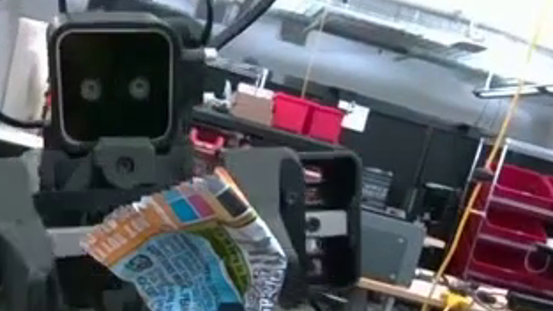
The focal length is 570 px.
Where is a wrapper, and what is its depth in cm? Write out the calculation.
Position in the image: (186, 244)
Edges: (144, 300), (258, 219)
Size in pixels = sqrt((258 - 144)^2 + (300 - 219)^2) = 140 px
Real size: about 2.8 cm
Distance from the camera = focal length * real size / size in pixels = 570 * 2.8 / 140 = 11.4 cm
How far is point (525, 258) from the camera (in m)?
3.873
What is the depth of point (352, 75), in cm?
460.3
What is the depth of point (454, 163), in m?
4.099
